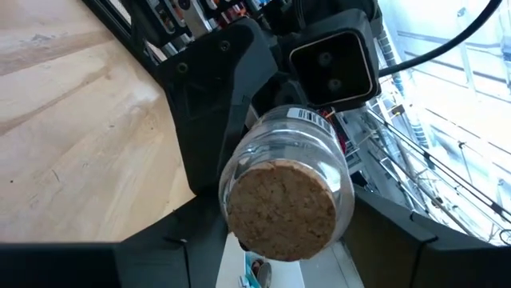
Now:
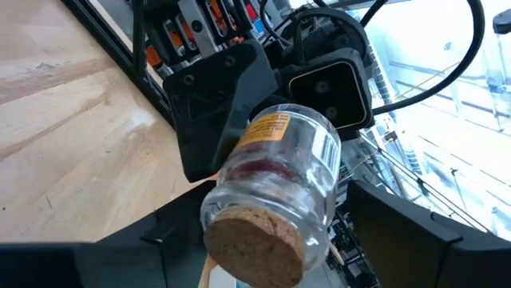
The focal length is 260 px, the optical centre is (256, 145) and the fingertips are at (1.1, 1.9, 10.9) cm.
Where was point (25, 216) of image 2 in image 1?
[33, 189]
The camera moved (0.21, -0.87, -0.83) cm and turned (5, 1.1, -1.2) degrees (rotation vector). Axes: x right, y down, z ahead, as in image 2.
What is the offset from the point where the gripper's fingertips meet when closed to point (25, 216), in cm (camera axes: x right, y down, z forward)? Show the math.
Same point in image 1: (33, 189)
Lens distortion: small
With the camera's turn undone = (33, 189) rotated by (-5, -1.1, 1.2) degrees = (19, 209)
Parallax in y = 209 - 216 = -7 px, too small to triangulate
Depth by eye ≈ 23.2 cm
Right of the camera ≈ -20.9 cm
Down from the camera ≈ 6.4 cm
Offset = (right, down, depth) - fingertips = (-20.9, 6.4, 23.2) - (1.1, 1.9, 10.9) = (-22.0, 4.5, 12.3) cm
Between the fingers? no
